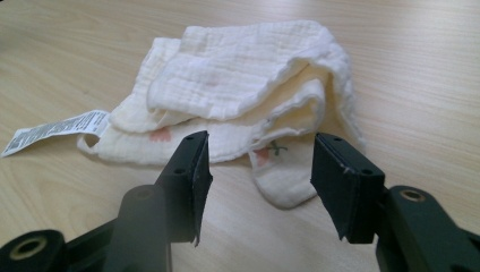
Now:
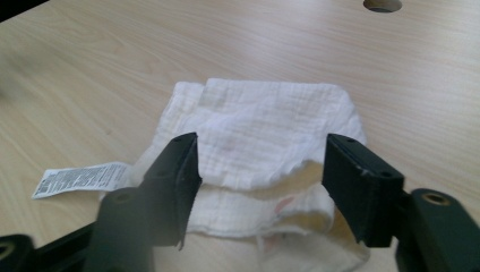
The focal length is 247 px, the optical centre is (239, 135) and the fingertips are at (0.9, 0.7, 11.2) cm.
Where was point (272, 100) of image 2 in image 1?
[253, 38]
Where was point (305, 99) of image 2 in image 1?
[285, 33]
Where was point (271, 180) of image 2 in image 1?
[258, 96]
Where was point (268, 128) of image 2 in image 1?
[252, 62]
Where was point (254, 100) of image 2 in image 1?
[235, 41]
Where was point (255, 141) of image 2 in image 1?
[239, 74]
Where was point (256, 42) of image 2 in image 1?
[232, 7]
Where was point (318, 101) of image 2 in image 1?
[298, 35]
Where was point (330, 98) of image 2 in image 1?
[309, 31]
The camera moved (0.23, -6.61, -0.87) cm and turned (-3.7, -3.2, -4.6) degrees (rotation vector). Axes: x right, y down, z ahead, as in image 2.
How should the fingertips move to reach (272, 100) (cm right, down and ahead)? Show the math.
Match in image 1: (253, 38)
Lens distortion: small
Corrected for the turn = (253, 38) rotated by (3.7, 3.2, 4.6) degrees = (276, 21)
Disparity in y = 21 − 100 = -79 px
Pixels from centre = 21 − 135 = -114 px
Depth = (focal length × move down − pixels from centre × move ahead) ÷ disparity = (247 × (-6.61) − (-114) × (-0.87)) ÷ (-79) = (-1632.67 − 99.18) ÷ (-79) = -1731.85 ÷ (-79) = 21.9 cm
Right of the camera = (x − centre x) × depth ÷ focal length = (272 − 239) × 21.9 ÷ 247 = 2.9 cm
Down from the camera = (y − centre y) × depth ÷ focal length = (100 − 135) × 21.9 ÷ 247 = -3.1 cm
Offset = (right, down, depth) − fingertips = (2.9, -3.1, 21.9) − (0.9, 0.7, 11.2) = (2.0, -3.8, 10.7) cm
Between the fingers? no
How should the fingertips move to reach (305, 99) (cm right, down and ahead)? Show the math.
Match in image 1: (285, 33)
Lens distortion: small
Corrected for the turn = (285, 33) rotated by (3.7, 3.2, 4.6) degrees = (310, 17)
Disparity in y = 17 − 99 = -82 px
Pixels from centre = 17 − 135 = -118 px
Depth = (focal length × move down − pixels from centre × move ahead) ÷ disparity = (247 × (-6.61) − (-118) × (-0.87)) ÷ (-82) = (-1632.67 − 102.66) ÷ (-82) = -1735.33 ÷ (-82) = 21.2 cm
Right of the camera = (x − centre x) × depth ÷ focal length = (305 − 239) × 21.2 ÷ 247 = 5.7 cm
Down from the camera = (y − centre y) × depth ÷ focal length = (99 − 135) × 21.2 ÷ 247 = -3.1 cm
Offset = (right, down, depth) − fingertips = (5.7, -3.1, 21.2) − (0.9, 0.7, 11.2) = (4.8, -3.8, 10.0) cm
Between the fingers? no
